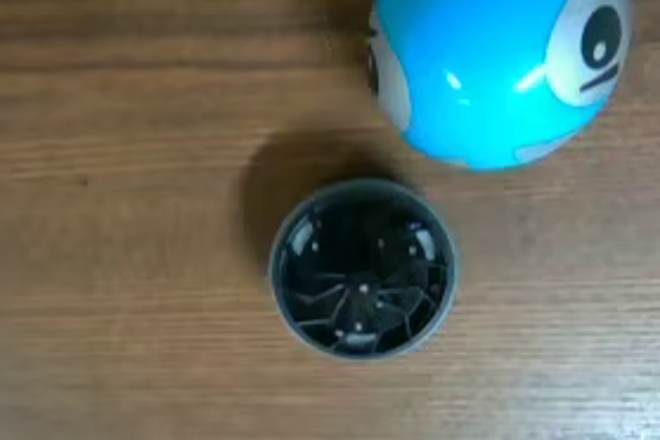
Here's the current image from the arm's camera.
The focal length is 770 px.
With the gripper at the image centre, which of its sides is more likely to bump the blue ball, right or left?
Right
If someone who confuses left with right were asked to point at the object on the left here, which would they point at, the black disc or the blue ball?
The blue ball
